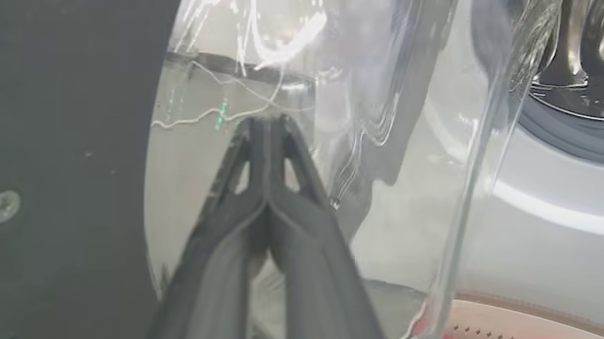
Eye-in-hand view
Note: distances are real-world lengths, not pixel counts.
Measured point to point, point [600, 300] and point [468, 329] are 0.175 meters apart.
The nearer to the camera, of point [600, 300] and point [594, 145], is point [594, 145].
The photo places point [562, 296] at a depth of 0.633 meters.
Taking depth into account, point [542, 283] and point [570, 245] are 0.071 meters apart.
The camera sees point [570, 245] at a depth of 0.584 meters.
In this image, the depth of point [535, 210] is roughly 0.574 meters.
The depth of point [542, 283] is 0.630 meters.
